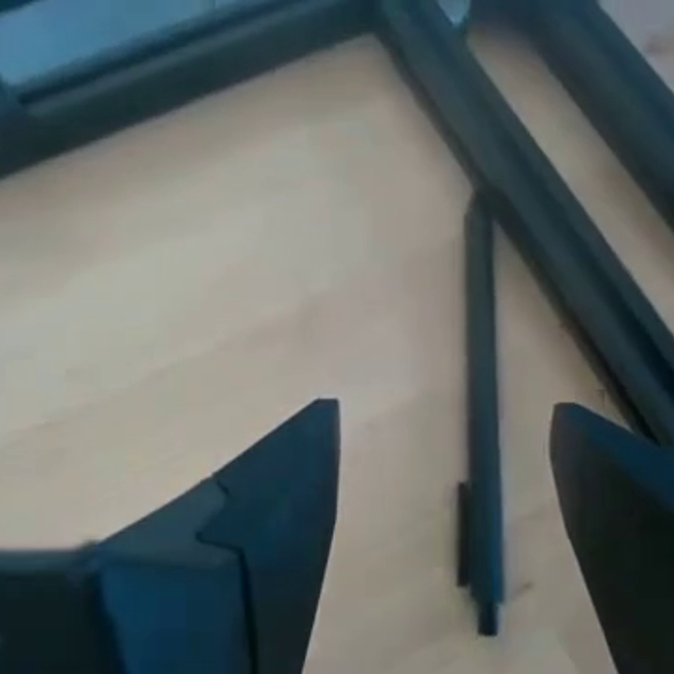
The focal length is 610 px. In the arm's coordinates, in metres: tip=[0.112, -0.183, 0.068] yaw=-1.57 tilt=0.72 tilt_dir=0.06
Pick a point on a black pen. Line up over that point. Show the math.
Black pen: at (480, 431)
Going straight down, the gripper lands at: (440, 496)
Gap right in the picture ≈ 0.013 m
Gap up in the picture ≈ 0.020 m
Picture right, in the arm's axes = (cos(yaw), sin(yaw)) = (cos(-1.57), sin(-1.57)) = (0.001, -1.000)
Picture up, in the arm's axes = (-sin(yaw), cos(yaw)) = (1.000, 0.001)
Move = gap right × picture right + gap up × picture up = 0.013 × (0.001, -1.000) + 0.020 × (1.000, 0.001) = (0.020, -0.013) m
New position = tip + move = (0.112, -0.183) + (0.020, -0.013) = (0.132, -0.196) m
Length of the move = √(0.020² + (-0.013)²) = 0.024 m
Lined up to begin with (within 0.02 m)? 0.024 ≥ 0.02, so no
